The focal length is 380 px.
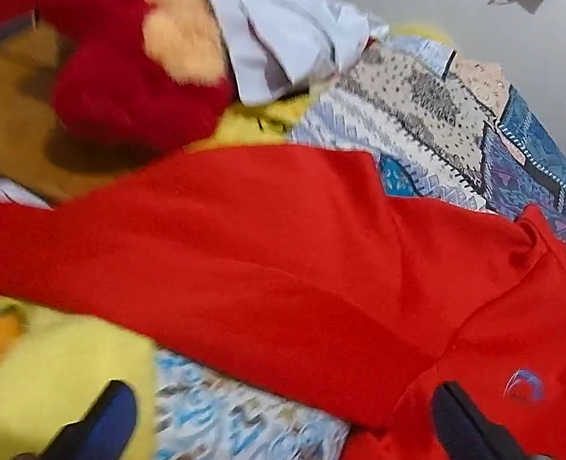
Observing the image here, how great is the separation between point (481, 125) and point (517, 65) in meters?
0.98

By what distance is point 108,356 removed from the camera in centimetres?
12.9

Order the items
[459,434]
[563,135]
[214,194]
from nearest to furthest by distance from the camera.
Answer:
[459,434]
[214,194]
[563,135]

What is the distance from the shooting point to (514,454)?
62 millimetres

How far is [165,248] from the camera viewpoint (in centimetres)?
19.1

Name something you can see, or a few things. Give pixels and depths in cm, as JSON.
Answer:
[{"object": "red plush toy", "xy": [137, 65], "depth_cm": 29.3}, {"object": "white garment", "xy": [283, 40], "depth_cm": 43.4}, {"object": "yellow cloth", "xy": [38, 376], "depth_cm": 11.0}]

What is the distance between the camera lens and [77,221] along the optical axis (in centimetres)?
19.6

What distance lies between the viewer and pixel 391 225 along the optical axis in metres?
0.26

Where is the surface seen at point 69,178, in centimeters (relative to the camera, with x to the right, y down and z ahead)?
(-19.4, -5.2, 30.3)

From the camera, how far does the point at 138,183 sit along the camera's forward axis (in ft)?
0.80

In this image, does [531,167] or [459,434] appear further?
[531,167]

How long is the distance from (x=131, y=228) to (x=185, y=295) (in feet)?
0.18

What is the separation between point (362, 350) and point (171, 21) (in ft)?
1.11

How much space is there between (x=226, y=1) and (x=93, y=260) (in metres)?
0.36

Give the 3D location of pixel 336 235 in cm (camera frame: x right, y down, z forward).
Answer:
(3.4, 0.3, 23.8)

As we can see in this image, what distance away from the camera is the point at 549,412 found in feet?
0.79

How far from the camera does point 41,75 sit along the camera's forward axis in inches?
14.30
